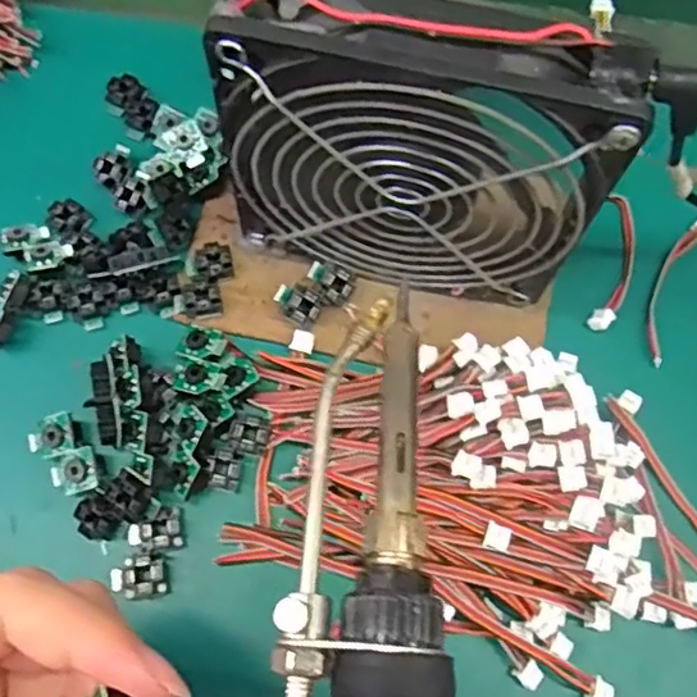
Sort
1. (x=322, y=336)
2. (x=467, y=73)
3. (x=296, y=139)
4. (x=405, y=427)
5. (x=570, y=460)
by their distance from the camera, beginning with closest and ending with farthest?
(x=405, y=427) < (x=467, y=73) < (x=296, y=139) < (x=570, y=460) < (x=322, y=336)

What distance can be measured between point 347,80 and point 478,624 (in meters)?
0.179

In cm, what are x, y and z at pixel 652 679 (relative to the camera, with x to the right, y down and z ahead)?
(10.4, 11.3, 25.8)

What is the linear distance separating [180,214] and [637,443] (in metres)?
0.197

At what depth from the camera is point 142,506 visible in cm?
25.4

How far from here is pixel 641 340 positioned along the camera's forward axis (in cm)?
29.6

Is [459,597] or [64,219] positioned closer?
[459,597]

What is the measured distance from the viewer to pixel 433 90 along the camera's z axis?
0.631 ft

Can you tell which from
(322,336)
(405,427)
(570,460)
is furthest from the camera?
(322,336)

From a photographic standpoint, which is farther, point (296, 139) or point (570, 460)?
point (570, 460)

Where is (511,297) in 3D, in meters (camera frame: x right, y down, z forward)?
(0.064, -0.020, 0.291)

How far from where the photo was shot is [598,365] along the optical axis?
29.1 cm

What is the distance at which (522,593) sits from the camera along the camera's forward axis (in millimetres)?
251

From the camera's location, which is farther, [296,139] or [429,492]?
[429,492]

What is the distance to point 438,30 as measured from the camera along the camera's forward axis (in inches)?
7.46

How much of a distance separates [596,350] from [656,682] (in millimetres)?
119

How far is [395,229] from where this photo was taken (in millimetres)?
258

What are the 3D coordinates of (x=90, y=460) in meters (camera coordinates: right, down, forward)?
(-0.091, 0.040, 0.264)

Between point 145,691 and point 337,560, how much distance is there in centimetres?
11.7

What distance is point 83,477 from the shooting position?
262mm

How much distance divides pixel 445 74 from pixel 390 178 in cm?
4.9

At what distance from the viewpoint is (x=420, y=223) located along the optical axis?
0.251m
